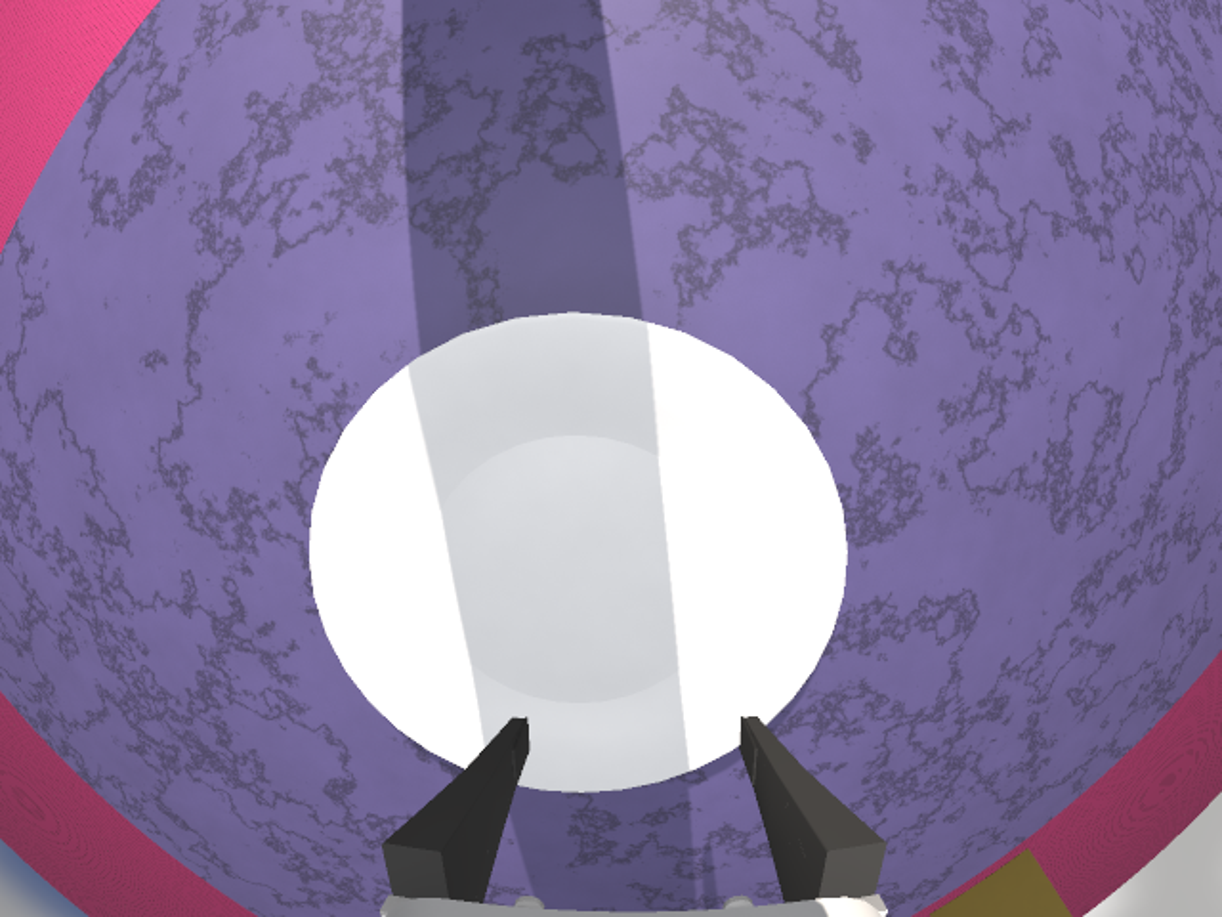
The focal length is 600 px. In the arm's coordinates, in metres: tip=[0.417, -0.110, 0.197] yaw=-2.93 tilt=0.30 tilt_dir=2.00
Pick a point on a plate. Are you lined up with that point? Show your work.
Plate: pixel (577, 549)
Where the gripper would land: (615, 552)
Gap right in the image ≈ -0.018 m
Gap up in the image ≈ 0.003 m
Image right, in the arm's axes = (cos(yaw), sin(yaw)) = (cos(-2.93), sin(-2.93)) = (-0.978, -0.210)
Image up, in the arm's axes = (-sin(yaw), cos(yaw)) = (0.210, -0.978)
Move = gap right · image right + gap up · image up = -0.018 · (-0.978, -0.210) + 0.003 · (0.210, -0.978) = (0.018, 0.001) m
Target = tip + move = (0.417, -0.110) + (0.018, 0.001) = (0.435, -0.109) m
Distance to move = √(0.018² + 0.001²) = 0.018 m
Lined up (within 0.02 m)? 0.018 < 0.02, so yes
